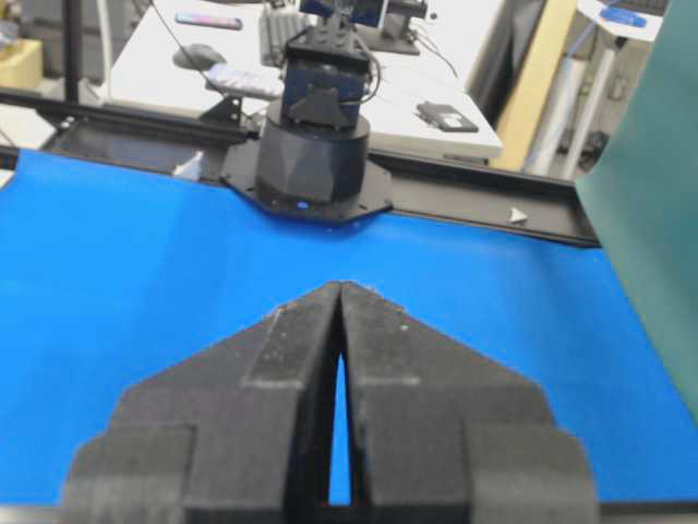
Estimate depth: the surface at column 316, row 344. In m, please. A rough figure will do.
Around 0.11 meters.
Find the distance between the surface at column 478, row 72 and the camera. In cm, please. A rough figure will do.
266 centimeters, roughly.
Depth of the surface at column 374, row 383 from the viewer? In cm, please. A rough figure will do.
I'd estimate 9 centimeters.
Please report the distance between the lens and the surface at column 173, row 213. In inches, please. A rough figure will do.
Around 29 inches.
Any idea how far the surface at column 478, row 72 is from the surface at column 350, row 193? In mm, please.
Somewhere around 2023 millimeters.
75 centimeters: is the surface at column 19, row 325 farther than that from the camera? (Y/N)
N
